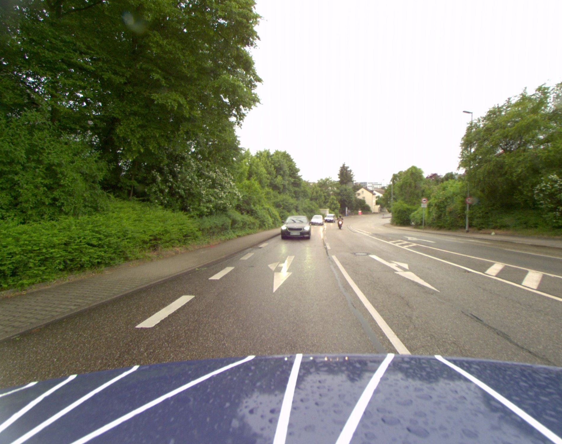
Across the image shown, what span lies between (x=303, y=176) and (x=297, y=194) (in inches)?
210

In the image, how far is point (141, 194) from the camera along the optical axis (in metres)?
13.2

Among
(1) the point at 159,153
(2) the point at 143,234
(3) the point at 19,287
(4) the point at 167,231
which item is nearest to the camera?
(3) the point at 19,287

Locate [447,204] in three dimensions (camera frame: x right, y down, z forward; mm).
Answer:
(17507, -1790, 27087)

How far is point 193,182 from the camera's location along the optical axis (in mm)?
13175

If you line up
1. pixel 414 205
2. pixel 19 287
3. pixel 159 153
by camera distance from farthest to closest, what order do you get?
pixel 414 205 > pixel 159 153 > pixel 19 287

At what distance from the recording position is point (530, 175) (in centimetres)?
1505

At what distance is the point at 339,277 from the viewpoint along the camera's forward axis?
749 centimetres

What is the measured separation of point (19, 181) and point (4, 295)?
2.52 m

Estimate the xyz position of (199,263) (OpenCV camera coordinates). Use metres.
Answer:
(-2.68, 1.38, 9.32)

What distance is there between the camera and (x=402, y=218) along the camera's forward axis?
44.2 m

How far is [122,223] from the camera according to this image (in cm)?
800

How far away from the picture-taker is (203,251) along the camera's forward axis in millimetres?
11987

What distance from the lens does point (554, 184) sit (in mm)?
13186

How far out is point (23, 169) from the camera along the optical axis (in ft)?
21.5

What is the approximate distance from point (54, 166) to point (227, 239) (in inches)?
355

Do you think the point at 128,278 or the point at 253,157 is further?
the point at 253,157

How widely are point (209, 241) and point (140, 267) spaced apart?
4.53 m

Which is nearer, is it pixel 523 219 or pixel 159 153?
pixel 159 153

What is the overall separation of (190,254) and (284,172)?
41673mm

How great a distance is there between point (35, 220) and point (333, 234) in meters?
21.1

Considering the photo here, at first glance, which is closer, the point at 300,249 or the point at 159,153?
the point at 159,153

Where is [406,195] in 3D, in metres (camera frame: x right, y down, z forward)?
(22.81, -4.86, 47.18)
